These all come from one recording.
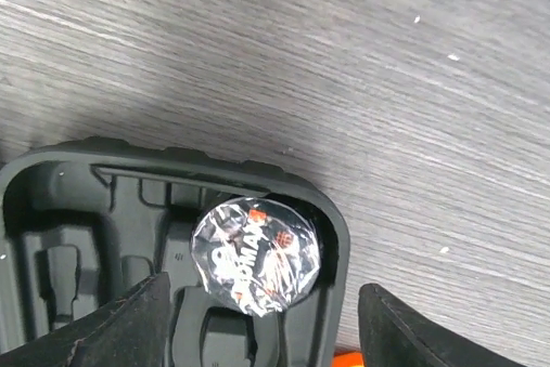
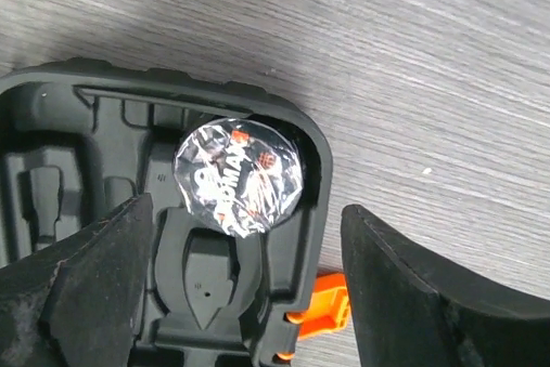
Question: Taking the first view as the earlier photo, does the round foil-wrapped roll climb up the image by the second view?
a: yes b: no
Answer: a

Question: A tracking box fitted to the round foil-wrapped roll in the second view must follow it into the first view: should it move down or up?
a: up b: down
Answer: b

